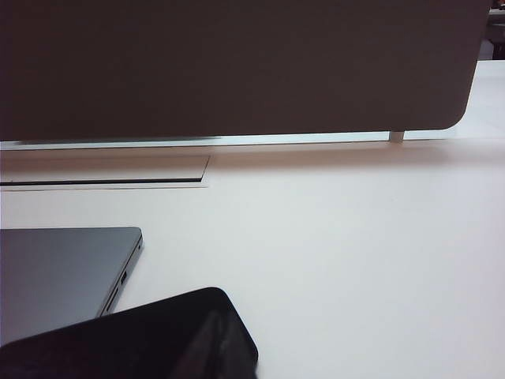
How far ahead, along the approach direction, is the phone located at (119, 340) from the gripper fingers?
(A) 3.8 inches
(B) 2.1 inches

A

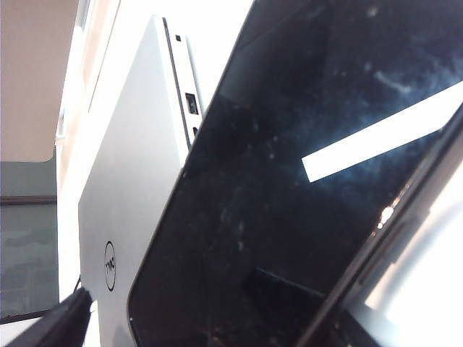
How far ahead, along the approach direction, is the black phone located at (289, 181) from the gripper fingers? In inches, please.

0.6 inches

